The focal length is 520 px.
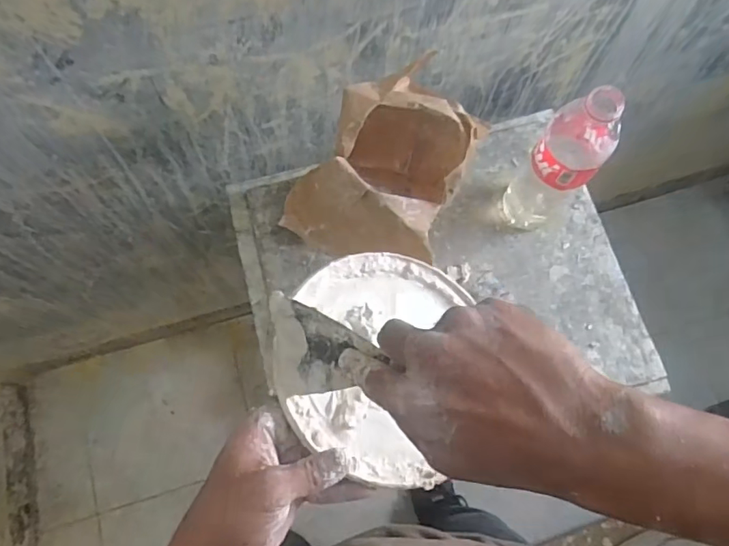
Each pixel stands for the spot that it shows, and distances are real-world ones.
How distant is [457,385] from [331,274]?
0.668 feet

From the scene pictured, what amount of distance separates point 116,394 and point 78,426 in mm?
117

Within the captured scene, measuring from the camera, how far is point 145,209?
0.806 metres

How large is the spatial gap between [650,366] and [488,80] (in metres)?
0.446

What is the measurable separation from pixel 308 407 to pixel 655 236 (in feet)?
5.477

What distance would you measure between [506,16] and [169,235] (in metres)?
0.623

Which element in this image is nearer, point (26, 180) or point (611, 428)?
point (611, 428)

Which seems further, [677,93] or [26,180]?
[677,93]

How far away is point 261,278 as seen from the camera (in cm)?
63.9

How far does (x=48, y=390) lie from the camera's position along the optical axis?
137.1 centimetres

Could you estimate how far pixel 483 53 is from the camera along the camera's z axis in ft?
2.295

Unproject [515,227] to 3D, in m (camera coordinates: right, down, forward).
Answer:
(0.187, -0.056, 0.651)

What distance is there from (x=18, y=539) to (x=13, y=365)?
0.397 m

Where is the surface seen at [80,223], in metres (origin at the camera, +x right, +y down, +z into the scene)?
(-0.427, -0.074, 0.788)

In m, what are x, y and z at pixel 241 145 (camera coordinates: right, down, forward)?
(-0.169, -0.177, 0.725)

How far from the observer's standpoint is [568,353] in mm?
240

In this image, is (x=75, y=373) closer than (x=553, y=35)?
No

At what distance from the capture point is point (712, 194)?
5.442 ft

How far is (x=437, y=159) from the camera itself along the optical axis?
0.556m

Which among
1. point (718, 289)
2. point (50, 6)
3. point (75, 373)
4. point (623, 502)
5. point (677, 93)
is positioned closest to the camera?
point (623, 502)

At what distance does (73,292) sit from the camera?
3.197 ft

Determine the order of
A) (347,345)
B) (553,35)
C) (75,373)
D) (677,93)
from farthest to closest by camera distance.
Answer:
(75,373) > (677,93) > (553,35) > (347,345)

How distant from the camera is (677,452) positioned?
21.4cm
